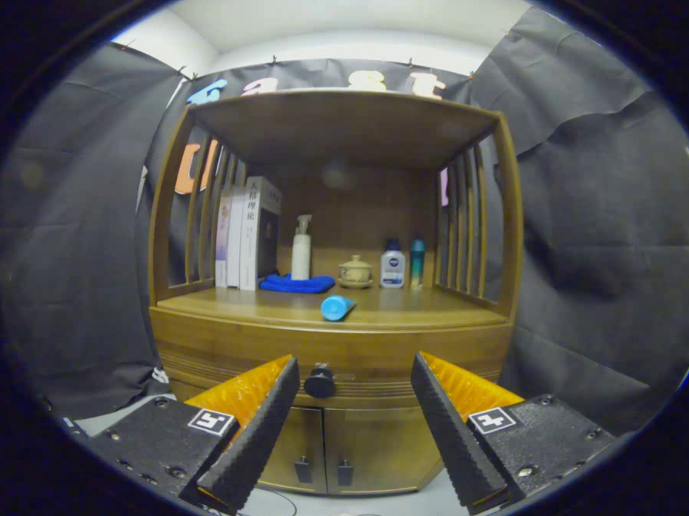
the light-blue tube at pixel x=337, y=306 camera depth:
30.1 centimetres
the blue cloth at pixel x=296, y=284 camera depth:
50.6 centimetres
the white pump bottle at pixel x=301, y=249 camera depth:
59.9 centimetres
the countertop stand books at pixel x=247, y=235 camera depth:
48.5 centimetres
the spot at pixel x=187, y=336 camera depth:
28.5 centimetres
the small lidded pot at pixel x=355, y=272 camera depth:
57.4 centimetres
